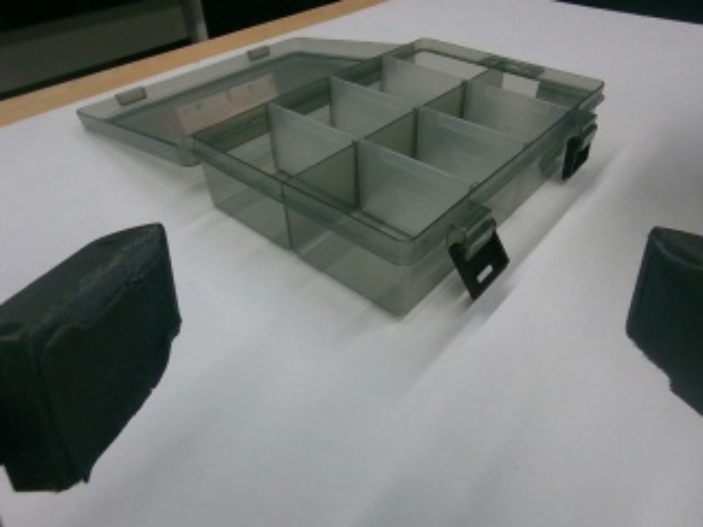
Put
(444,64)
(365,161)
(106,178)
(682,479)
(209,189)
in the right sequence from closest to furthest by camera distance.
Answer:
(682,479)
(365,161)
(209,189)
(106,178)
(444,64)

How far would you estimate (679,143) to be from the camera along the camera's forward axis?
30.2 cm

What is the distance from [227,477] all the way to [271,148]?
17.8 cm

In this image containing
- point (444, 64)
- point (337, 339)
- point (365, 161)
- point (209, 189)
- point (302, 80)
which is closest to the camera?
point (337, 339)

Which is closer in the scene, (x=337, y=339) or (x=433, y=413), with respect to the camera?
(x=433, y=413)

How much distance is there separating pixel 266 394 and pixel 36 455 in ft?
0.360

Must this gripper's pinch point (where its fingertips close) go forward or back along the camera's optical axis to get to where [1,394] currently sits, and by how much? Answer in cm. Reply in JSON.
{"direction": "back", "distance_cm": 4.7}

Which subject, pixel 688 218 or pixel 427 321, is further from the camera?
pixel 688 218

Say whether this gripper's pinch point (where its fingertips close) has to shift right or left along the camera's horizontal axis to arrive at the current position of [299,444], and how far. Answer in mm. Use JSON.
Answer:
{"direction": "left", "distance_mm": 25}

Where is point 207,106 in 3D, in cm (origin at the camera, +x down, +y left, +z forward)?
(-11.4, 10.4, 34.8)

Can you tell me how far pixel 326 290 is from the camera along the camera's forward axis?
20.8 centimetres

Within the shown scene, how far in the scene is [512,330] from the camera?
0.190 m

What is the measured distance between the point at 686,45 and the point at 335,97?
15.64 inches

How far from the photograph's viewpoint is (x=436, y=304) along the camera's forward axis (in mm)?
201

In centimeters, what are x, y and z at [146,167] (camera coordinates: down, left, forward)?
(-5.7, 12.2, 28.8)

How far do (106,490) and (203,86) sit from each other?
0.312 meters

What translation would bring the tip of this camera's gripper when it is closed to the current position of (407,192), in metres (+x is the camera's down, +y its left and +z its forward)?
(-0.028, -0.017, 0.111)

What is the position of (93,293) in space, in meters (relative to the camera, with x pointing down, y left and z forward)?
(0.004, 0.037, 0.070)

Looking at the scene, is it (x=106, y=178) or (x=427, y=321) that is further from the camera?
(x=106, y=178)

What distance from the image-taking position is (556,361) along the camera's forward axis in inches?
7.00

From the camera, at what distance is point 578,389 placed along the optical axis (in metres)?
0.168

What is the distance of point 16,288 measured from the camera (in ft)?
0.698

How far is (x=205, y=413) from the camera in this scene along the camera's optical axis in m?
0.165

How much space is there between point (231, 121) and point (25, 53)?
1.560 meters

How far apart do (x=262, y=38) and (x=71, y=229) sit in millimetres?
362

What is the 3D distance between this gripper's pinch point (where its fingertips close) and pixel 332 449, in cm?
8.1

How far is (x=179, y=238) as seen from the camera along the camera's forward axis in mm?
238
